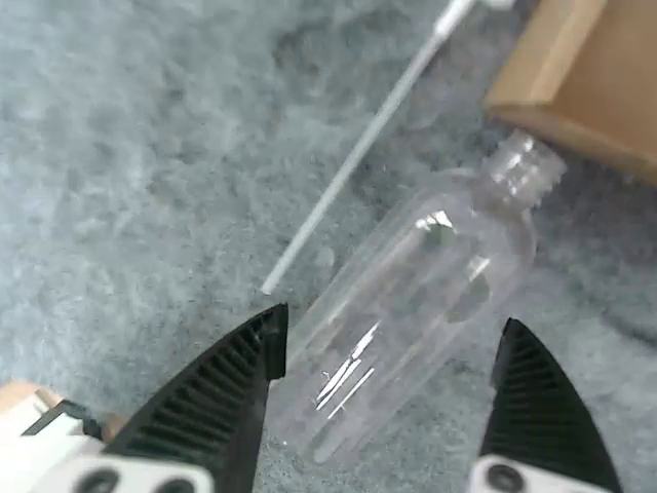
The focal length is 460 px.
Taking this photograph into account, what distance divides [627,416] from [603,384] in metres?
0.016

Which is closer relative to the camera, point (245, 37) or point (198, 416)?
point (198, 416)

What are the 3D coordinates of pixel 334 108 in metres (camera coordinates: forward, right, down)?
(0.167, -0.001, -0.050)

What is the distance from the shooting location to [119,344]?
197 mm

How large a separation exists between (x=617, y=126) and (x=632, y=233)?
0.038m

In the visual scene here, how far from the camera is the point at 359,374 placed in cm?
18.3

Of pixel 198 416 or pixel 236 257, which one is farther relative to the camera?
pixel 236 257

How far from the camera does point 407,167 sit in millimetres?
172

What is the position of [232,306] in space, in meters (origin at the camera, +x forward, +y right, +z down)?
(0.189, -0.043, 0.024)

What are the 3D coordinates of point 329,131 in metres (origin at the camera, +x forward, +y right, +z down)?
(0.169, -0.003, -0.042)

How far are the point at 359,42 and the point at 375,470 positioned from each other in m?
0.169

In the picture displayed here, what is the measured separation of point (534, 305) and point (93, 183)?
17.7 centimetres

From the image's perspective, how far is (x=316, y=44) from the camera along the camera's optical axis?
16.3cm

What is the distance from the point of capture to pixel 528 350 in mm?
111

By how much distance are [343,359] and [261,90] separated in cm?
10.7

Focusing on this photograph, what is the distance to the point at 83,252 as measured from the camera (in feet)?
0.623

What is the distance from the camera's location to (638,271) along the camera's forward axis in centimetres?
16.9

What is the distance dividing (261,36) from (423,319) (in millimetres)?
118

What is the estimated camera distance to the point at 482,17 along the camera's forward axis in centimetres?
16.1

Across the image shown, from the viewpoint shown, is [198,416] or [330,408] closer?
[198,416]

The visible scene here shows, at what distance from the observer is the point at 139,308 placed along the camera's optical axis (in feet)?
0.631
